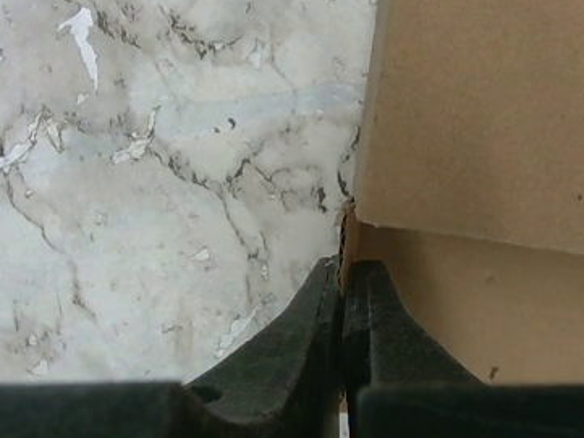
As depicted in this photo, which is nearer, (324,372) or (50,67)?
(324,372)

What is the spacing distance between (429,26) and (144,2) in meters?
0.090

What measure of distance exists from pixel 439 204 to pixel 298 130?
0.224 ft

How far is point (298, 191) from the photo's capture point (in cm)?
17.3

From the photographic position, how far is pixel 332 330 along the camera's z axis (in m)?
0.104

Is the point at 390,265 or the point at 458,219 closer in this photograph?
the point at 458,219

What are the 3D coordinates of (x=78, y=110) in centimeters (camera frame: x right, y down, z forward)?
(-5.6, -2.9, 17.5)

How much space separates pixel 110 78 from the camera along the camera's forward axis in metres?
0.172

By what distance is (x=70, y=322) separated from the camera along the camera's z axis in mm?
186

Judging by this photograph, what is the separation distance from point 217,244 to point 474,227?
8.6 cm

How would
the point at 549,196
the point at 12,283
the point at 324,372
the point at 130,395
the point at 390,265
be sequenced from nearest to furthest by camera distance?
the point at 130,395
the point at 324,372
the point at 549,196
the point at 390,265
the point at 12,283

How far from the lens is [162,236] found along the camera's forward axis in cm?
17.9

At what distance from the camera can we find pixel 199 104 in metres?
0.171

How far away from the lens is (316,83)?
167 millimetres

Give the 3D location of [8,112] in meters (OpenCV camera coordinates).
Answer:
(-0.074, -0.028, 0.177)

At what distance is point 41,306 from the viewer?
7.30 inches

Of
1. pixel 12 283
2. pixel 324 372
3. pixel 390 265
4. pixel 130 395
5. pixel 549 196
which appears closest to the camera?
pixel 130 395

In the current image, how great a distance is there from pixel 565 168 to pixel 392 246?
0.059 m

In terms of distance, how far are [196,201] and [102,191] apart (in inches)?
0.99

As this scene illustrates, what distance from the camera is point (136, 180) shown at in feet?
0.579

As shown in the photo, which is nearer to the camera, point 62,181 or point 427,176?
point 427,176

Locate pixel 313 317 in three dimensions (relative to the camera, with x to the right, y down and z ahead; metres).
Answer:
(0.004, 0.016, 0.106)

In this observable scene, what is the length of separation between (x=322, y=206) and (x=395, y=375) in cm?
9.5
